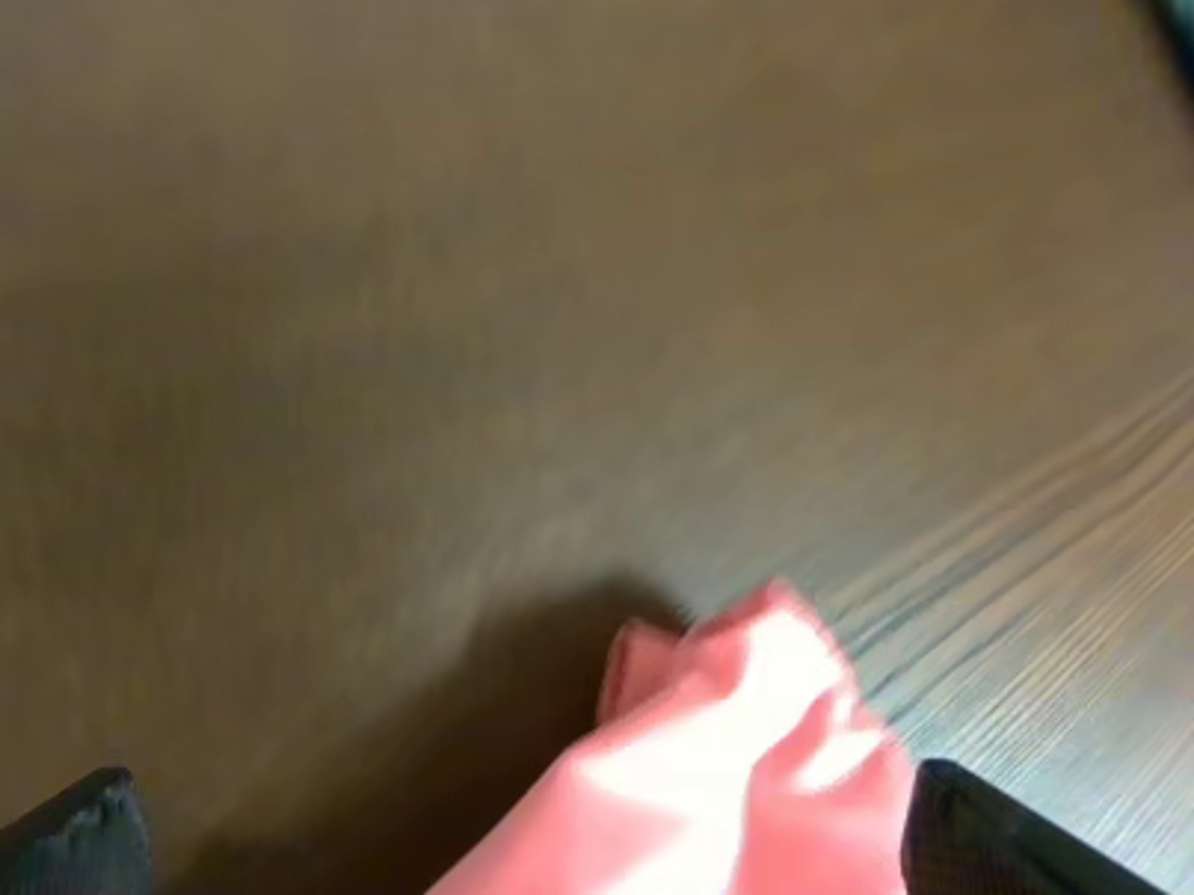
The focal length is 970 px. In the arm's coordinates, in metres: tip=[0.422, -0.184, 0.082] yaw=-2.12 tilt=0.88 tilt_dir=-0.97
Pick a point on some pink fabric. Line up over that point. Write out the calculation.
Pink fabric: at (679, 878)
Going straight down, the gripper lands at: (299, 804)
Offset right in the image ≈ 0.060 m
Offset up in the image ≈ -0.011 m
Image right, in the arm's axes = (cos(yaw), sin(yaw)) = (cos(-2.12), sin(-2.12)) = (-0.522, -0.853)
Image up, in the arm's axes = (-sin(yaw), cos(yaw)) = (0.853, -0.522)
Move = offset right × image right + offset up × image up = 0.060 × (-0.522, -0.853) + (-0.011) × (0.853, -0.522) = (-0.041, -0.045) m
Target = tip + move = (0.422, -0.184) + (-0.041, -0.045) = (0.381, -0.229) m
Distance to move = √((-0.041)² + (-0.045)²) = 0.061 m
Lined up before the move (within 0.02 m)? 0.061 ≥ 0.02, so no
